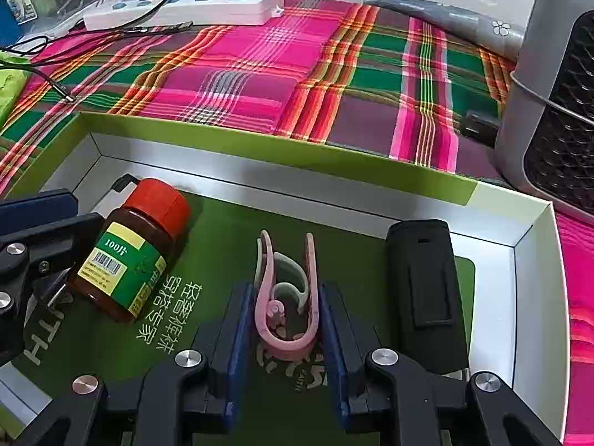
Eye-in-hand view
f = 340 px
Longest visible extent of the red cap @ column 155, row 198?
2.6 centimeters

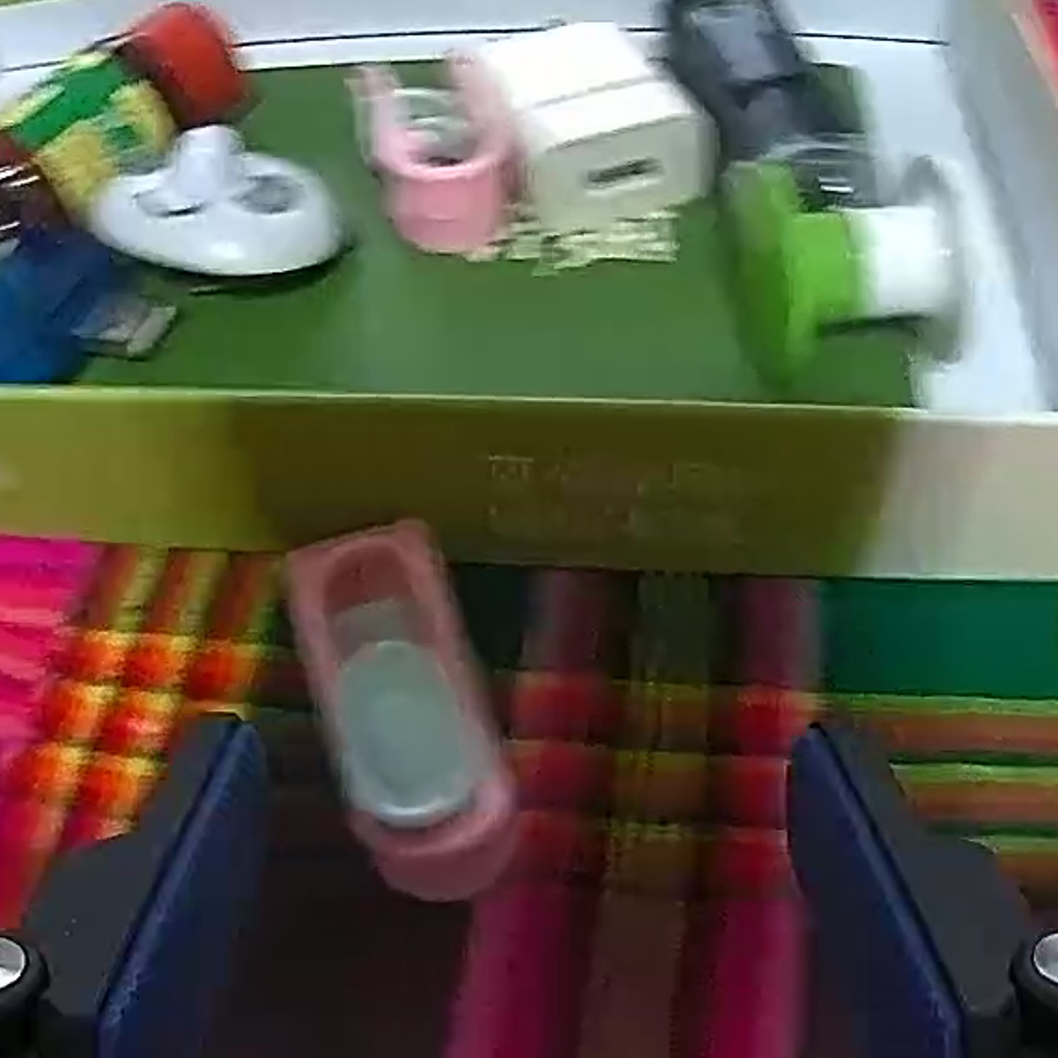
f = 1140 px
Longest visible extent of the pink clip @ column 386, row 643?
4.6 centimeters

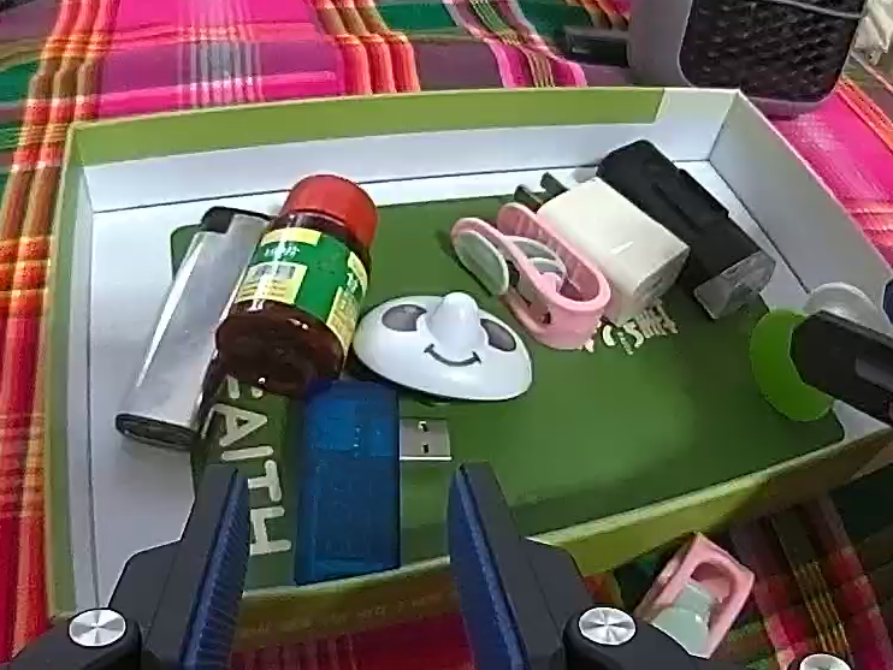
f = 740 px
Longest visible extent of the red-capped jar @ column 287, row 331?
6.0 centimeters

